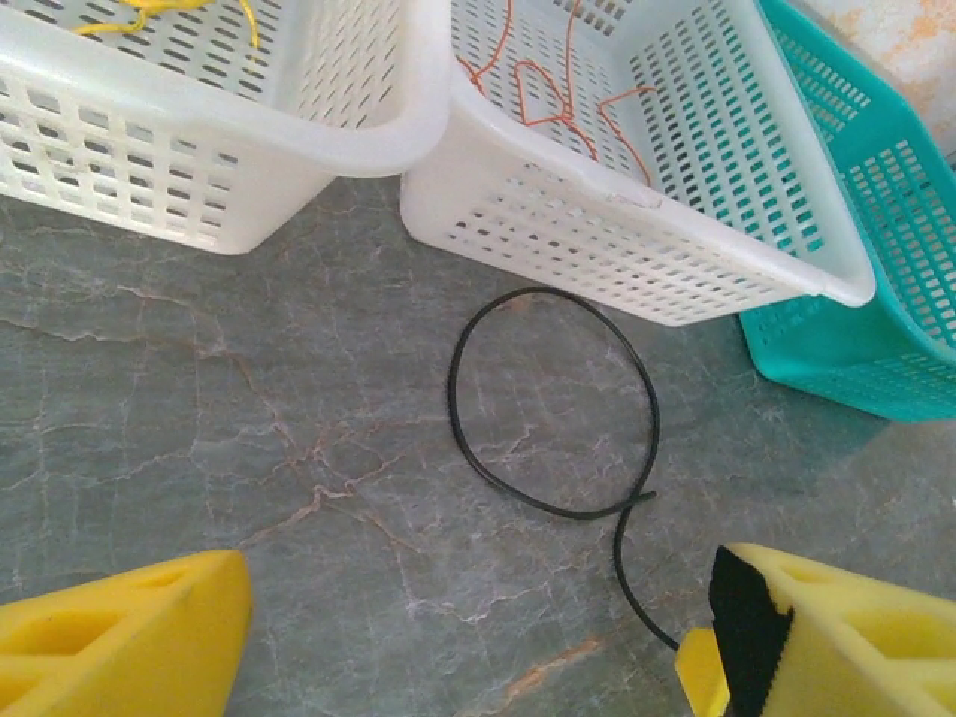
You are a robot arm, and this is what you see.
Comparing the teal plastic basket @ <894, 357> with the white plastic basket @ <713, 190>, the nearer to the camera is the teal plastic basket.
